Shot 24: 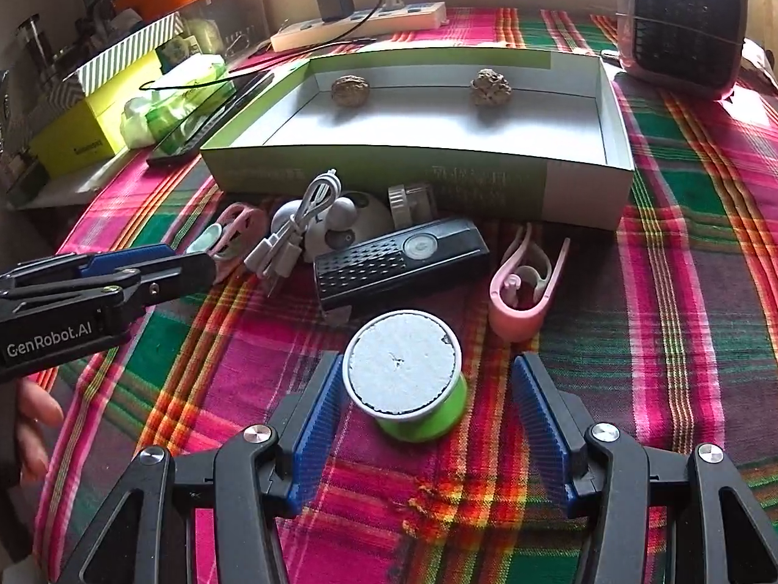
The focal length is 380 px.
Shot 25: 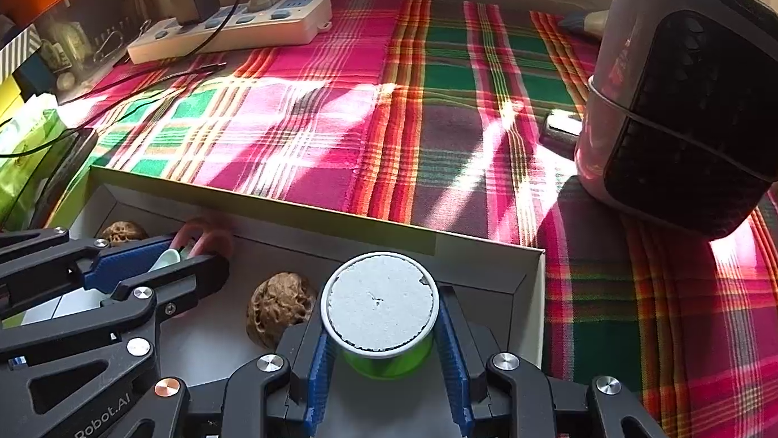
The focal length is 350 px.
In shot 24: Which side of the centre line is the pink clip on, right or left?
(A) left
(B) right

(B)

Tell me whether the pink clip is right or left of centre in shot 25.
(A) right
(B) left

(B)

